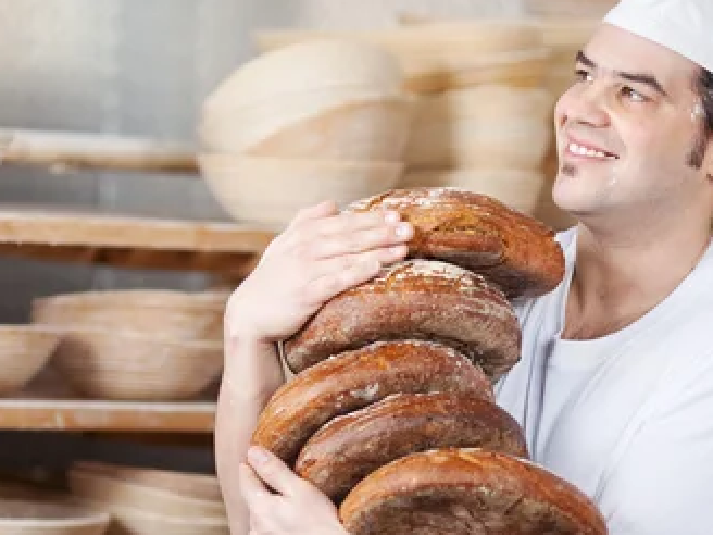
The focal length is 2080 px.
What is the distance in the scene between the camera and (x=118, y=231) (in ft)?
12.1

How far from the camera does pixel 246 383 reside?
2.35m

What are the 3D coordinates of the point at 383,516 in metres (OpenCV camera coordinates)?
(0.03, 0.25, 2.07)

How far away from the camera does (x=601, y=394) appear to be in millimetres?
2367

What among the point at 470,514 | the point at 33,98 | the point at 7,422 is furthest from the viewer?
the point at 33,98

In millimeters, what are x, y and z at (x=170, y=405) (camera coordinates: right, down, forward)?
(-336, 250, 3784)

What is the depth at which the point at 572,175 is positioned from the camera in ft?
7.72

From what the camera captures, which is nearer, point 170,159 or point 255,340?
point 255,340

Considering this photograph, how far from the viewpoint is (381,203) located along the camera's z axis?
7.37 feet

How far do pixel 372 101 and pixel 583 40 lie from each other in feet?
2.18

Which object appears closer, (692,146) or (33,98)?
(692,146)

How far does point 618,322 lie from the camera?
246 centimetres

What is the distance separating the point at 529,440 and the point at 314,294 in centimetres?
39

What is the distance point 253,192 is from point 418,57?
0.49 meters

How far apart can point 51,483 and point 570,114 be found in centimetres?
216

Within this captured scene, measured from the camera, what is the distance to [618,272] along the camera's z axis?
2.48 metres

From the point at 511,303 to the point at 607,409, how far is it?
0.56 ft

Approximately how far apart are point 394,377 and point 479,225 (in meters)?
0.20

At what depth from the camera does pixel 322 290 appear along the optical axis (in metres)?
2.19

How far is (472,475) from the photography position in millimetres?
2040

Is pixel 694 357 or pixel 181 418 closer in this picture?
pixel 694 357

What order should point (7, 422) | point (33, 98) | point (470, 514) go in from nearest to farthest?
1. point (470, 514)
2. point (7, 422)
3. point (33, 98)

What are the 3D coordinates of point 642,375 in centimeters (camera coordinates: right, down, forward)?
(32, 12, 234)
